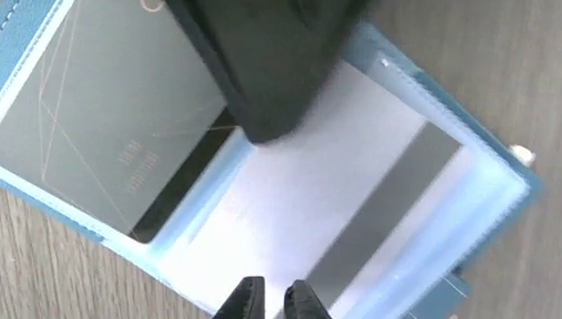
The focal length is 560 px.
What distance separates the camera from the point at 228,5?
0.384ft

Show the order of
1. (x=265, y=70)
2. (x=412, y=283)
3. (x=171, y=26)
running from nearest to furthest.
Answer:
(x=265, y=70) → (x=171, y=26) → (x=412, y=283)

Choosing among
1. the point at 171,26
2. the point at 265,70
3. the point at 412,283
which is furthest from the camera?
the point at 412,283

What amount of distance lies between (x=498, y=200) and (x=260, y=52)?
8.9 centimetres

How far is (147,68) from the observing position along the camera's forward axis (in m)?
0.154

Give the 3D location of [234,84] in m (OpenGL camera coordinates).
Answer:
(-0.011, 0.017, -0.129)

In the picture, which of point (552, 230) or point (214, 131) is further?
point (552, 230)

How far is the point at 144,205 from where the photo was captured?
0.166 m

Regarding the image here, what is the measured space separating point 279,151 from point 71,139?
0.059m

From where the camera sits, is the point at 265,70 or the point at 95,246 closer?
the point at 265,70

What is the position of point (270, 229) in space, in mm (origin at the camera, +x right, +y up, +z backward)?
(-3, -22, -170)

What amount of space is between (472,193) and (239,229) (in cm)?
7.1

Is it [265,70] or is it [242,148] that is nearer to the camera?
[265,70]

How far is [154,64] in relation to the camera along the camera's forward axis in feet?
0.504

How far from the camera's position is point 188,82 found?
0.156 m

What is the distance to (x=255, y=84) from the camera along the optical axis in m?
0.131

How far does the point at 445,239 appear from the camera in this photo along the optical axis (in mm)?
169

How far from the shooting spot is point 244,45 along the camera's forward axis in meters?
0.124

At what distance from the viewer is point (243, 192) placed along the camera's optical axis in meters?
0.166

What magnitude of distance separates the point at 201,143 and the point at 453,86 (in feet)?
0.255

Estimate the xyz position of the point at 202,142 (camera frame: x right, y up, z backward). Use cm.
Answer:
(-2.2, 0.5, -16.1)

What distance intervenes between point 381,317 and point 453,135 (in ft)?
0.202

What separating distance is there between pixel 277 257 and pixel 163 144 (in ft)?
0.160
